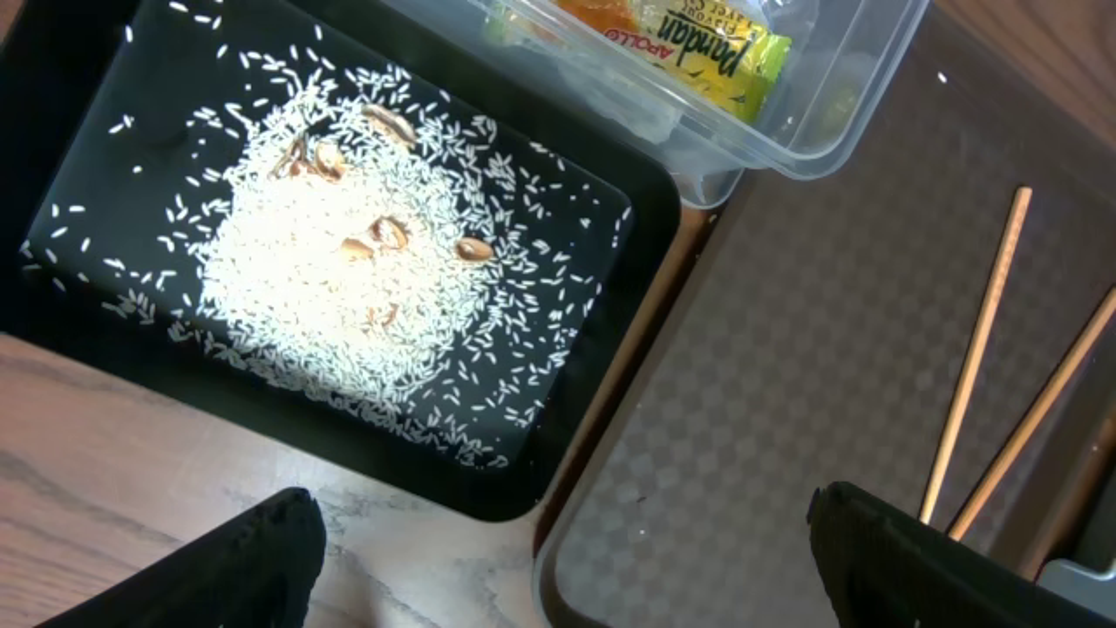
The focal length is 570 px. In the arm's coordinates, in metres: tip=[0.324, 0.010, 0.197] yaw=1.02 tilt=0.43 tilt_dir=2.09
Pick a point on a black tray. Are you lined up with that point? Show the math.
Black tray: pixel (74, 56)
Going straight down, the gripper lands at: (474, 348)
Gap right in the picture ≈ -0.169 m
Gap up in the picture ≈ 0.131 m
Picture right, in the arm's axes = (cos(yaw), sin(yaw)) = (cos(1.02), sin(1.02)) = (0.523, 0.852)
Picture up, in the arm's axes = (-sin(yaw), cos(yaw)) = (-0.852, 0.523)
Move = gap right · picture right + gap up · picture up = -0.169 · (0.523, 0.852) + 0.131 · (-0.852, 0.523) = (-0.200, -0.075) m
Target = tip + move = (0.324, 0.010) + (-0.200, -0.075) = (0.124, -0.065) m
Distance to move = √((-0.200)² + (-0.075)²) = 0.214 m
Lined up (within 0.02 m)? 0.214 ≥ 0.02, so no
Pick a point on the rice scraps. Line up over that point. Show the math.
Rice scraps: pixel (349, 279)
Going straight down, the gripper lands at: (474, 348)
Gap right in the picture ≈ -0.061 m
Gap up in the picture ≈ 0.036 m
Picture right, in the arm's axes = (cos(yaw), sin(yaw)) = (cos(1.02), sin(1.02)) = (0.523, 0.852)
Picture up, in the arm's axes = (-sin(yaw), cos(yaw)) = (-0.852, 0.523)
Move = gap right · picture right + gap up · picture up = -0.061 · (0.523, 0.852) + 0.036 · (-0.852, 0.523) = (-0.063, -0.033) m
Target = tip + move = (0.324, 0.010) + (-0.063, -0.033) = (0.261, -0.023) m
Distance to move = √((-0.063)² + (-0.033)²) = 0.071 m
Lined up to begin with (within 0.02 m)? 0.071 ≥ 0.02, so no
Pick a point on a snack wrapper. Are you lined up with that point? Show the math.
Snack wrapper: pixel (672, 35)
Going straight down, the gripper lands at: (474, 348)
Gap right in the picture ≈ 0.089 m
Gap up in the picture ≈ 0.151 m
Picture right, in the arm's axes = (cos(yaw), sin(yaw)) = (cos(1.02), sin(1.02)) = (0.523, 0.852)
Picture up, in the arm's axes = (-sin(yaw), cos(yaw)) = (-0.852, 0.523)
Move = gap right · picture right + gap up · picture up = 0.089 · (0.523, 0.852) + 0.151 · (-0.852, 0.523) = (-0.082, 0.155) m
Target = tip + move = (0.324, 0.010) + (-0.082, 0.155) = (0.242, 0.165) m
Distance to move = √((-0.082)² + 0.155²) = 0.175 m
Lined up (within 0.02 m)? 0.175 ≥ 0.02, so no
